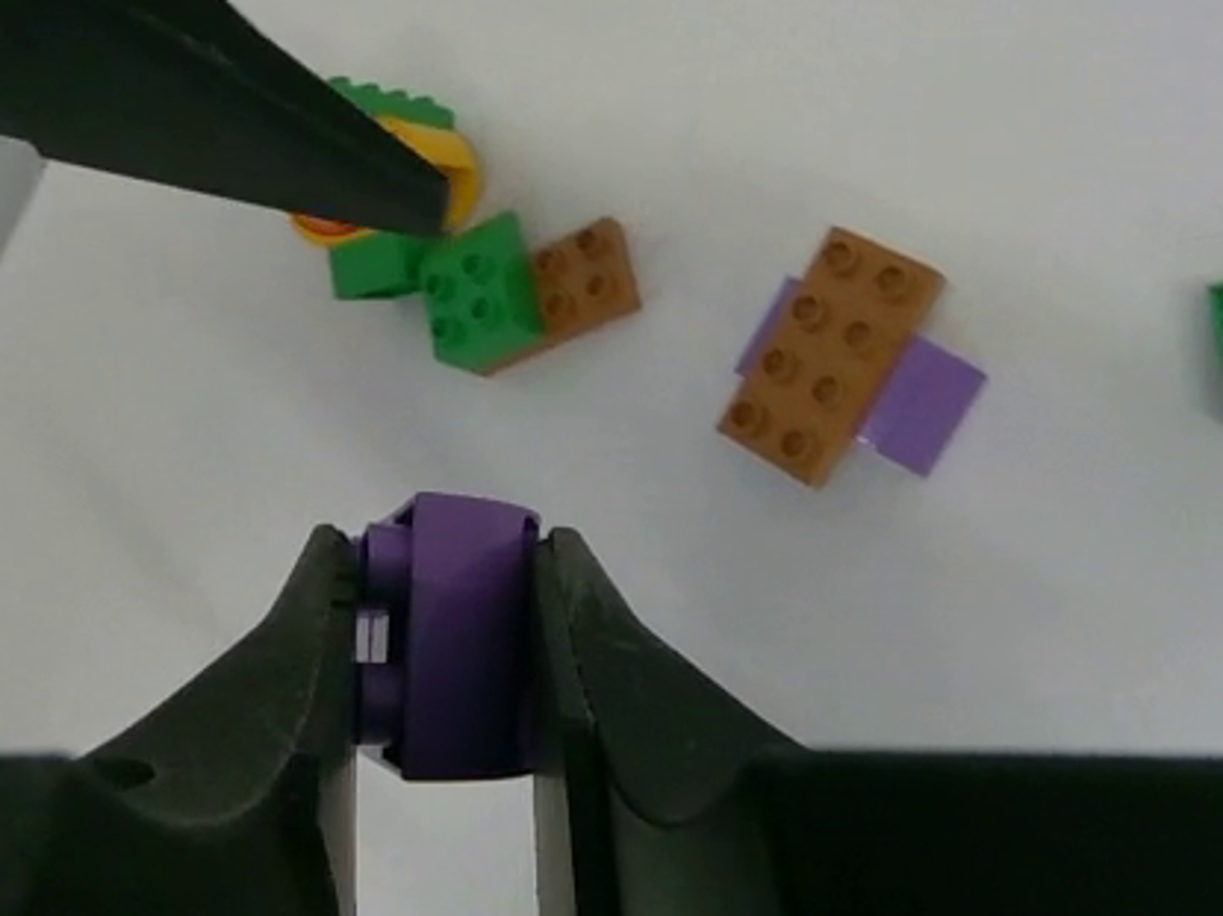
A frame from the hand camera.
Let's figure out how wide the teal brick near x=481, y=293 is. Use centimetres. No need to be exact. 4
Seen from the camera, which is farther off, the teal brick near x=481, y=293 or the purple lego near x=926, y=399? teal brick
